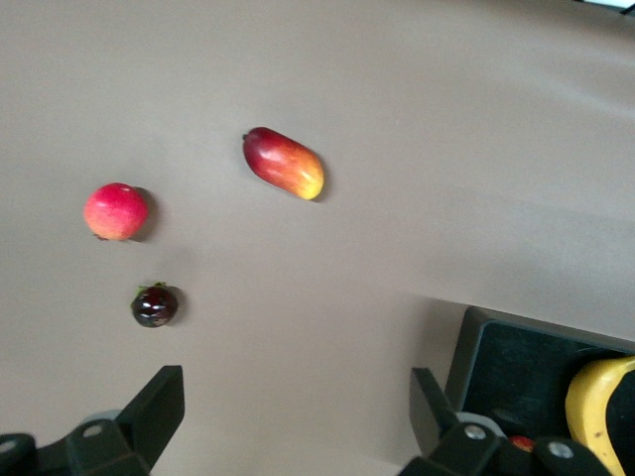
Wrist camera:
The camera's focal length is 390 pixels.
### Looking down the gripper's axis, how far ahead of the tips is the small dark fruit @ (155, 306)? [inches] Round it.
14 inches

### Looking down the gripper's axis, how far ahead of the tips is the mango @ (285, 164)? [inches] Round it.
13 inches

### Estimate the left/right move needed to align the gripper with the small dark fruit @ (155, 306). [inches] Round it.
left 9 inches

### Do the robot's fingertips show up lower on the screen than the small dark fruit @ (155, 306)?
yes

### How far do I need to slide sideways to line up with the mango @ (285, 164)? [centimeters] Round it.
left 4 centimeters

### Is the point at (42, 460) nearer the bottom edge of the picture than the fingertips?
yes

